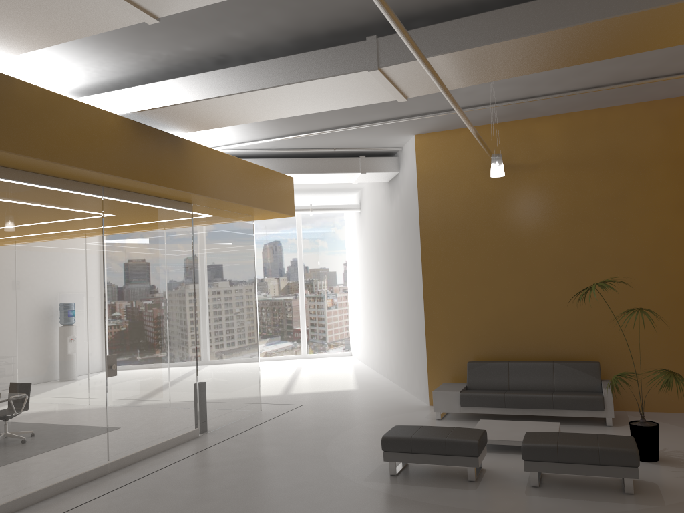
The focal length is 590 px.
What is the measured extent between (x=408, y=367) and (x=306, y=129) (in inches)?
186

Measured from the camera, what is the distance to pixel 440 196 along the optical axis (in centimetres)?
976

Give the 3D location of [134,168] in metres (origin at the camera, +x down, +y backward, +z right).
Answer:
(-0.99, -6.70, -2.35)

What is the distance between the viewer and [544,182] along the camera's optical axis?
9.15 metres

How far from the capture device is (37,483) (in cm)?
585

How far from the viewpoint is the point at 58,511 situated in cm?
554

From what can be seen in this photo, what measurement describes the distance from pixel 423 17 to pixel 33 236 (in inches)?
174

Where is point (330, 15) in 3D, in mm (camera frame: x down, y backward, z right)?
(-2243, -5518, -109)

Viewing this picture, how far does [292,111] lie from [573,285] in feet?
16.5

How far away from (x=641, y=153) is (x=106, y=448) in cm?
819

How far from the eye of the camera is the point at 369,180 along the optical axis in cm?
1173

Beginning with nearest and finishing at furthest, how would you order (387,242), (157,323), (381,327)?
(157,323), (387,242), (381,327)

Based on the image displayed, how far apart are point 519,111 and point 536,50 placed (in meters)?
3.58

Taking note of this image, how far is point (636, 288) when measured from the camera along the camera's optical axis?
340 inches

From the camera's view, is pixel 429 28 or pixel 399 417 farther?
pixel 399 417

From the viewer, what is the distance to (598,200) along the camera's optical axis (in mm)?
8855

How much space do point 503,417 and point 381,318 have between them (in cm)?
496

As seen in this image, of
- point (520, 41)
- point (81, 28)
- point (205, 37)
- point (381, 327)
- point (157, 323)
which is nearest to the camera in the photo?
point (81, 28)

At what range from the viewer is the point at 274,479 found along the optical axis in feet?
20.4

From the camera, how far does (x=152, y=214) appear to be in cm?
770

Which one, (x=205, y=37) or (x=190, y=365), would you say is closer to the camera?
(x=205, y=37)

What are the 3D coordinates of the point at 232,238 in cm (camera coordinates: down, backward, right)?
(-29, -941, -175)

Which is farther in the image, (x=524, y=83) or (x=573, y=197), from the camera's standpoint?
(x=573, y=197)
